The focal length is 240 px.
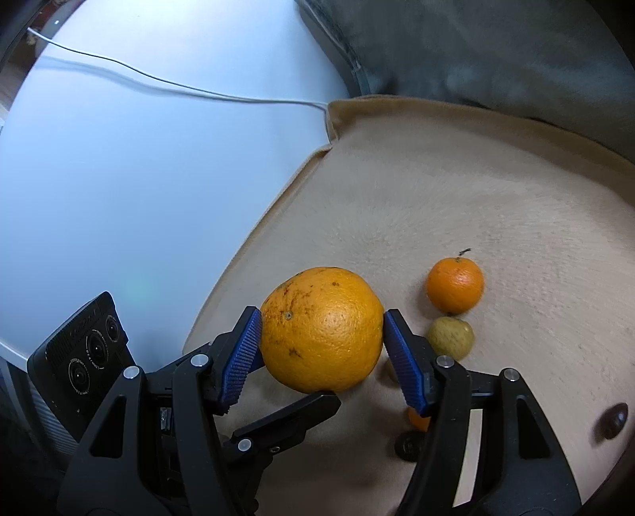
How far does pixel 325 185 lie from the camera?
0.866ft

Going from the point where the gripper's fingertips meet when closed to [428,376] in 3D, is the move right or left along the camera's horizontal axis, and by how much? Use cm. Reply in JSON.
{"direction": "right", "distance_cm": 3.5}

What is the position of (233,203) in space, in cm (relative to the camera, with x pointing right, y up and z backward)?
(-9.6, 5.4, -26.3)

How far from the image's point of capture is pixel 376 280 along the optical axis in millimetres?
183

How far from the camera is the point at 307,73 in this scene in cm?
23.3

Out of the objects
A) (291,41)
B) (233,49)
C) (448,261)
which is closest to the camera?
(448,261)

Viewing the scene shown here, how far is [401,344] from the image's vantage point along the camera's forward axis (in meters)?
0.09

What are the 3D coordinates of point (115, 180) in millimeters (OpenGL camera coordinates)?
(-198, 69, -170)

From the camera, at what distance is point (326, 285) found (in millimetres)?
116

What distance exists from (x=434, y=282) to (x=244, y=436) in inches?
5.16

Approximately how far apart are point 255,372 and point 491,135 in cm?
30.6

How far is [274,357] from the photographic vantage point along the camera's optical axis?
0.11m

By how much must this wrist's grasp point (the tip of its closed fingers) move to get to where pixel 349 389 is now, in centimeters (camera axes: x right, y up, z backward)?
(2.1, -6.3, -2.6)

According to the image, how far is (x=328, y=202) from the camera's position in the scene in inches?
9.84

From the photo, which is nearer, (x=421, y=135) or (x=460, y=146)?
(x=460, y=146)

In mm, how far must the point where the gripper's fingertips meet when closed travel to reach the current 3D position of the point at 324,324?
26

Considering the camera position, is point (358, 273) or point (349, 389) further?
point (358, 273)

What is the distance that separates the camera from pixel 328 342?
10.1 cm

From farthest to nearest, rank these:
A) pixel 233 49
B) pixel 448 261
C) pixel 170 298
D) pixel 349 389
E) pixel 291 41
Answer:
pixel 170 298
pixel 291 41
pixel 233 49
pixel 349 389
pixel 448 261

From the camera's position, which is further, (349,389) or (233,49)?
(233,49)

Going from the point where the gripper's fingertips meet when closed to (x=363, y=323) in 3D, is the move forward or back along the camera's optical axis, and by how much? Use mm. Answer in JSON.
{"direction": "back", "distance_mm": 23}

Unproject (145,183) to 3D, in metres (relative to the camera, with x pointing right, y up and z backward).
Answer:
(-0.172, 0.068, -0.192)

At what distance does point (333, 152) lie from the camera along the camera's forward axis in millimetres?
280

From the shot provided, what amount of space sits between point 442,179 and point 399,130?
0.08m

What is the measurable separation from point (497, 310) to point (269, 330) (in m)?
0.14

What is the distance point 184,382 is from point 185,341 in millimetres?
293

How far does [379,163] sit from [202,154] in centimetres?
18.0
